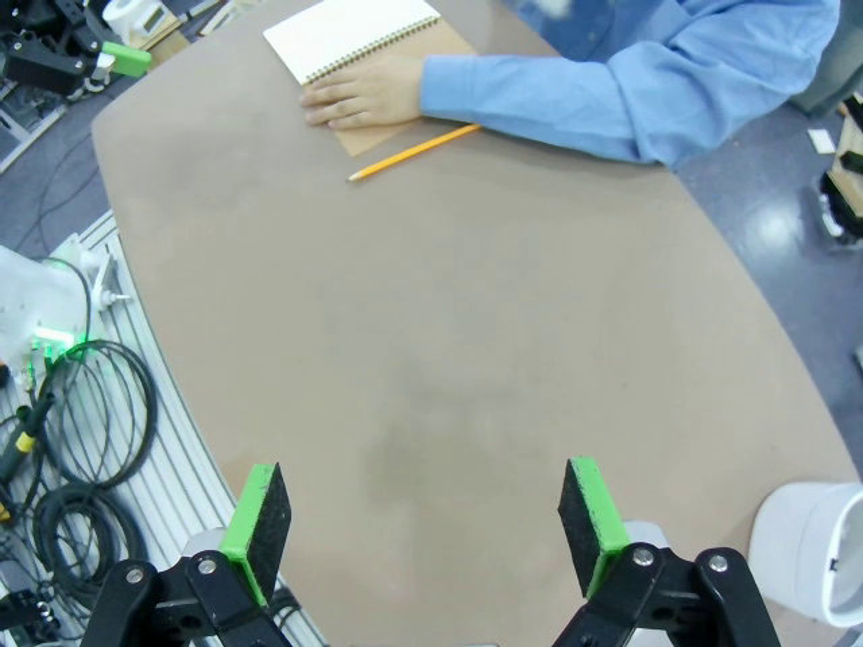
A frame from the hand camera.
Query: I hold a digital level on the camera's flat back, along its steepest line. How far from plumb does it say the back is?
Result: 76 deg
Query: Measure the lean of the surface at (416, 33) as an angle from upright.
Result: 84 deg
